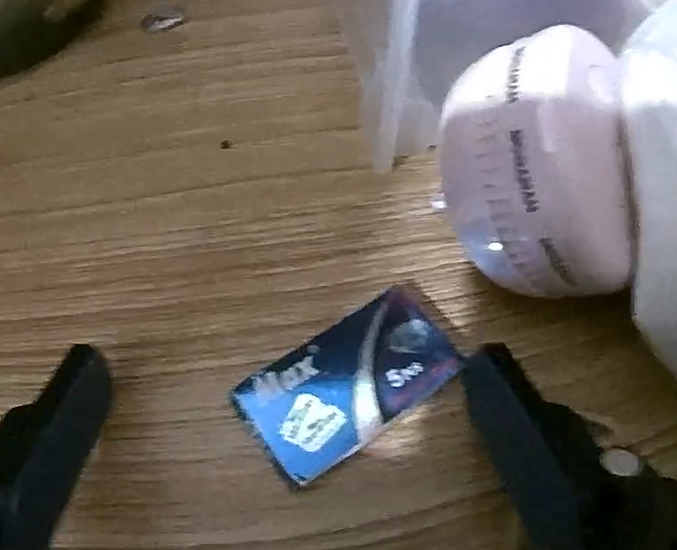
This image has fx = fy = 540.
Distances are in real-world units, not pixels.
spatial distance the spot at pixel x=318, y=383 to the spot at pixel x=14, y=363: 80 millimeters
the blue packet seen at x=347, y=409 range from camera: 116 millimeters
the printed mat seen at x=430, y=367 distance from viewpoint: Can't see any printed mat
